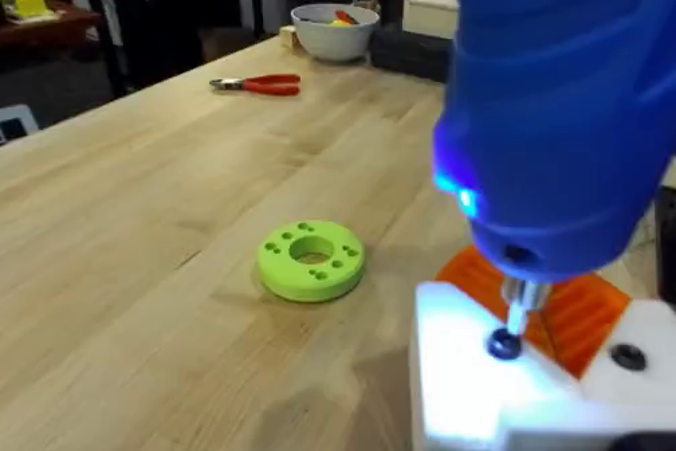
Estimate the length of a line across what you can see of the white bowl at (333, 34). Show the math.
True size ~ 12.6 cm
Edge pixels: (296, 30), (371, 34)
Size in pixels = sqrt((371 - 296)**2 + (34 - 30)**2) = 75 px
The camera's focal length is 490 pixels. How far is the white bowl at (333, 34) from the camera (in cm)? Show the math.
Distance from the camera = focal length * true size / size in pixels = 490 * 12.6 / 75 = 82.3 cm
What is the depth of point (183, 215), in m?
0.472
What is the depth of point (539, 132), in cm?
9.6
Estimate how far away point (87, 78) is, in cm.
299.9
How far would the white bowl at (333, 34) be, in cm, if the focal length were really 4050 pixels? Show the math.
Distance from the camera = focal length * true size / size in pixels = 4050 * 12.6 / 75 = 680.4 cm
